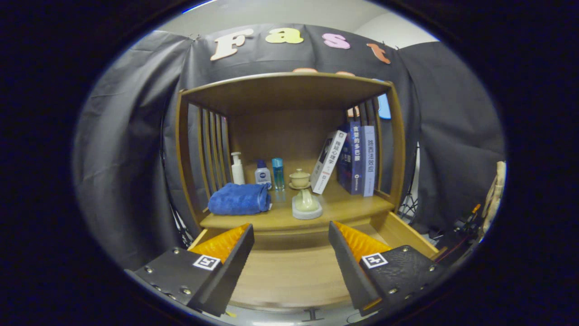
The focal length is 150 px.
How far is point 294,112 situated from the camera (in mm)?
605

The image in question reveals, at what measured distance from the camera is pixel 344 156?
51.2 cm

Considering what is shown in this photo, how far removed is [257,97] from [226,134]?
0.257m

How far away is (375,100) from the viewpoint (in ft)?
1.229

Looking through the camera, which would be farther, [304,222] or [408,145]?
[408,145]

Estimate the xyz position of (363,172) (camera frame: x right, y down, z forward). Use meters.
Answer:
(0.227, 0.013, 0.433)

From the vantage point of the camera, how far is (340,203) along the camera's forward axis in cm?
41.5

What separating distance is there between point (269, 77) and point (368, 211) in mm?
442

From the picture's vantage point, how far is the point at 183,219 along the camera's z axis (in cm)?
62.5

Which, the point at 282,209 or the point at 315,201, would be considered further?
the point at 282,209

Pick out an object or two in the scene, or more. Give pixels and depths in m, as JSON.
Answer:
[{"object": "squat blue-capped bottle", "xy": [262, 174], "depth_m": 0.577}, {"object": "paler book", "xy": [368, 158], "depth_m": 0.410}, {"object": "wooden cabinet", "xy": [289, 136], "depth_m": 0.624}]

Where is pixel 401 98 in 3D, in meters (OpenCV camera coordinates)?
(0.731, -0.544, 0.666)

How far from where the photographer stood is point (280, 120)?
1.994ft

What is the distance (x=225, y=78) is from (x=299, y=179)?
2.243ft

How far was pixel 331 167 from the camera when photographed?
1.589 ft

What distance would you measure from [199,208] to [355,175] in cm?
47.8

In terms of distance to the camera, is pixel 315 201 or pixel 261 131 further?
pixel 261 131

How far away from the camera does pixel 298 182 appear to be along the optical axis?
556 millimetres
